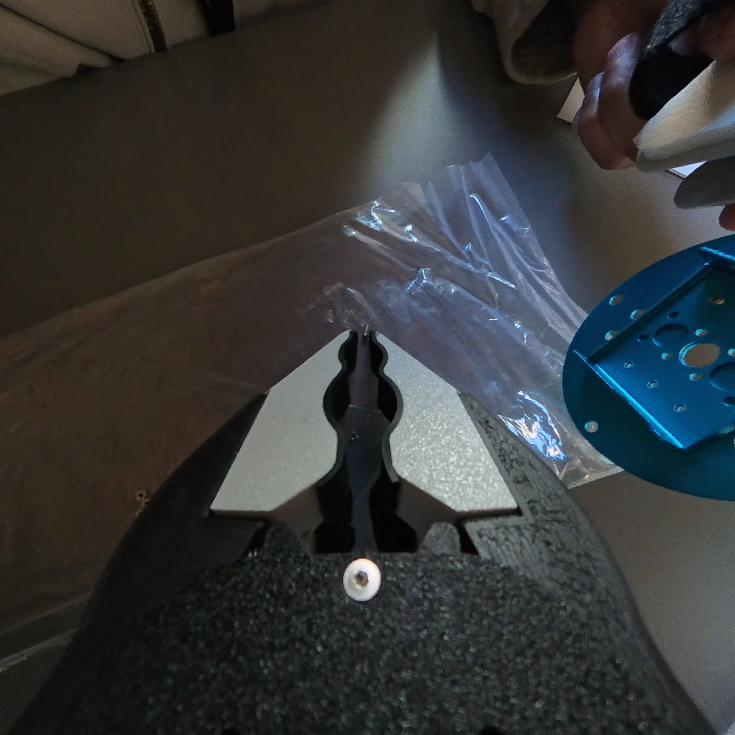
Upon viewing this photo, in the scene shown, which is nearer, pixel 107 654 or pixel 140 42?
pixel 107 654

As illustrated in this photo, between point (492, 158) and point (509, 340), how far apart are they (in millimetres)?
118

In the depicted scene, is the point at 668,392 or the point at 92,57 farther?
the point at 92,57

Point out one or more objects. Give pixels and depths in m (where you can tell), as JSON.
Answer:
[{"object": "plate", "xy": [636, 445], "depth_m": 0.094}, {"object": "clear plastic bag", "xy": [457, 286]}, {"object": "tiny metal screw", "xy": [366, 328]}]

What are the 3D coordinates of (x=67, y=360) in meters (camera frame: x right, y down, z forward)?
(-0.137, -0.003, 0.141)

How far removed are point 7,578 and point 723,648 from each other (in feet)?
0.960

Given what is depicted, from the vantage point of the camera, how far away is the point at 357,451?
0.141 meters

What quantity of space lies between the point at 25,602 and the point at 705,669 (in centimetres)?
27.4

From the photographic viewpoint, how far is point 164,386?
142 millimetres

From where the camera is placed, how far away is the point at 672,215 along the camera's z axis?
18.7cm

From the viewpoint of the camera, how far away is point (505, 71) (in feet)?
0.675

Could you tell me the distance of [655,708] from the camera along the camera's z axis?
0.132ft

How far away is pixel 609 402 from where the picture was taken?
0.340 feet

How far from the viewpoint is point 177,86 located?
0.609ft

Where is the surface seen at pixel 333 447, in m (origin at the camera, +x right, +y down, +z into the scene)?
(-0.009, 0.020, 0.078)

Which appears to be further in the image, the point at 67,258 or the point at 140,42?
the point at 140,42

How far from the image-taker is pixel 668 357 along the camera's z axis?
0.095m

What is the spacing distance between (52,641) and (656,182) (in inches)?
14.87
